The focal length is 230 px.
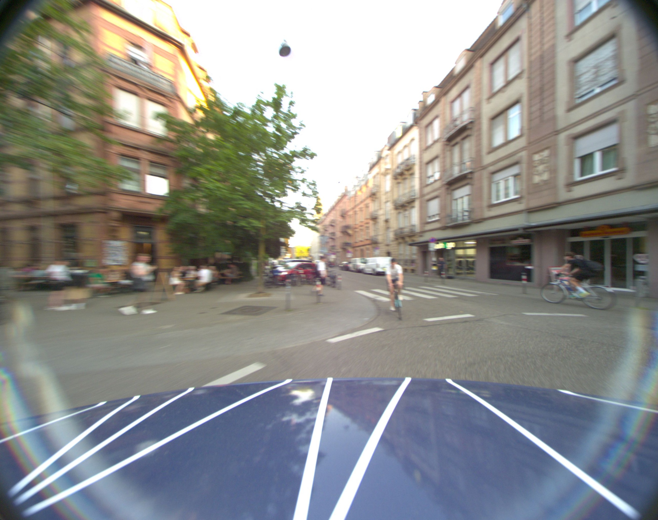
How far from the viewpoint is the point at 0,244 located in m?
14.6

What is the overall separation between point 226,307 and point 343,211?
54928 millimetres

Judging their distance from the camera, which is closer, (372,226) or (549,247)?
(549,247)

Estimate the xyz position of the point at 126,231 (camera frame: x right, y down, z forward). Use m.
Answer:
(-11.84, -1.79, 13.41)

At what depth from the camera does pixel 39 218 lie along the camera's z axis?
44.7ft

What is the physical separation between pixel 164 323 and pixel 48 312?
16.2ft

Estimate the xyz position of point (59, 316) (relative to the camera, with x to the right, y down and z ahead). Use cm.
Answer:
(-870, 174, 743)

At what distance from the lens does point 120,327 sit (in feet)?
20.0

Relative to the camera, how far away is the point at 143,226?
13932 mm

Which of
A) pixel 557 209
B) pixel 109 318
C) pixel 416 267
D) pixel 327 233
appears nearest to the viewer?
pixel 109 318

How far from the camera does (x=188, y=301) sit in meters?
9.67

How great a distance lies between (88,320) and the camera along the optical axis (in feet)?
22.3

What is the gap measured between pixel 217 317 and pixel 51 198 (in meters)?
15.1

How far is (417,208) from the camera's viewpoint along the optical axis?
76.5 ft

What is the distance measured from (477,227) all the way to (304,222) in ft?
43.2

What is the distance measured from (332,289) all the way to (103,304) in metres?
10.5

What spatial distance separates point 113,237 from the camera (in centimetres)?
1292

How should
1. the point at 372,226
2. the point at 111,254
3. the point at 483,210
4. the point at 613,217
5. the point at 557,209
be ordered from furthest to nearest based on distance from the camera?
the point at 372,226 > the point at 483,210 > the point at 111,254 > the point at 557,209 > the point at 613,217

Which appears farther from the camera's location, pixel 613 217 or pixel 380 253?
pixel 380 253

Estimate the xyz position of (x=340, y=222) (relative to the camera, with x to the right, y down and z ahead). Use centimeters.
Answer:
(244, -984, 5614)

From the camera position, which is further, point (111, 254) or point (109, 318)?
point (111, 254)

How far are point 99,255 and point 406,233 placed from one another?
2488 cm

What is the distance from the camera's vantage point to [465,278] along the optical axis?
17.1 metres
